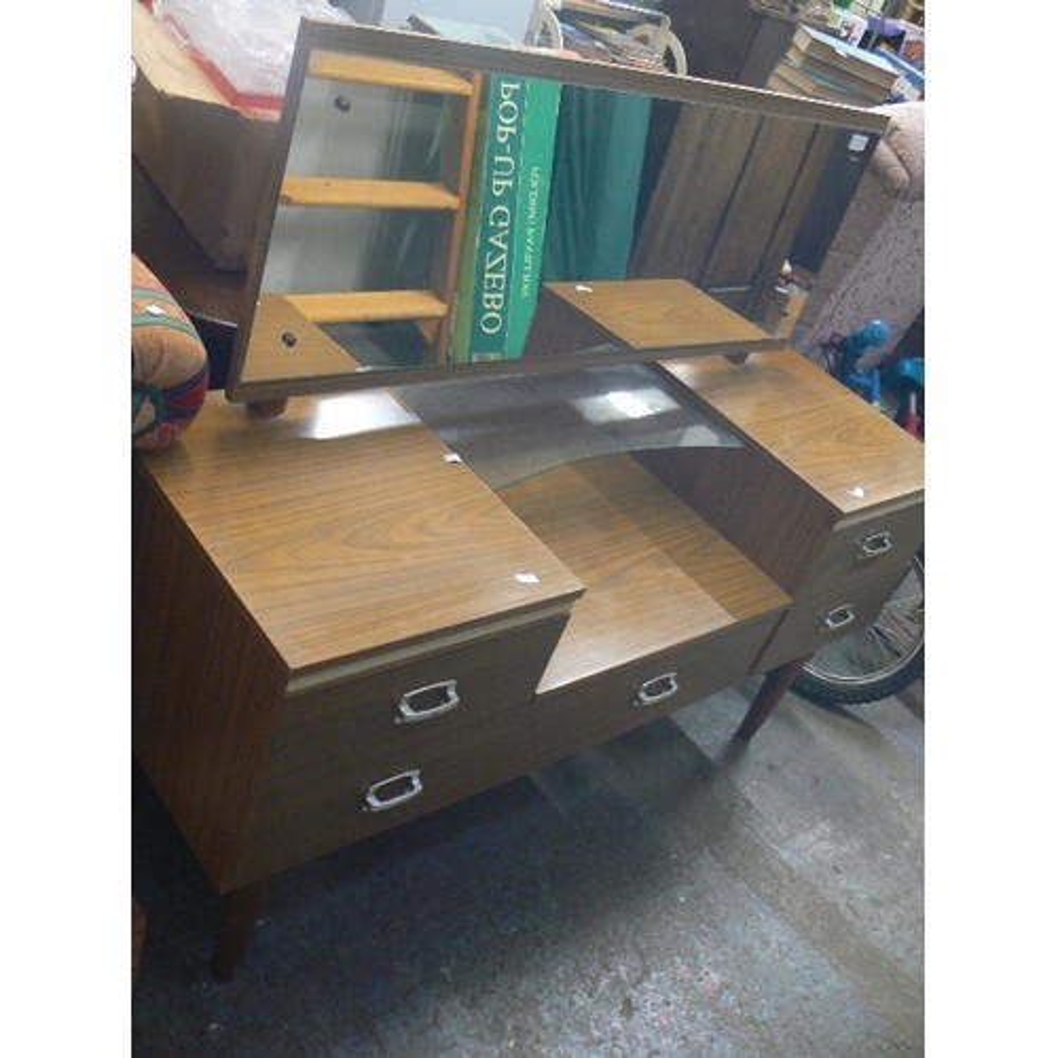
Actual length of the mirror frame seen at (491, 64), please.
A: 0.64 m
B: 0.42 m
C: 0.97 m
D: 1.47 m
C
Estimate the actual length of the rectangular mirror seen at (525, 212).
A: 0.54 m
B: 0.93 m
B
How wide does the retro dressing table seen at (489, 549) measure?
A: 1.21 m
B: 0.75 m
A
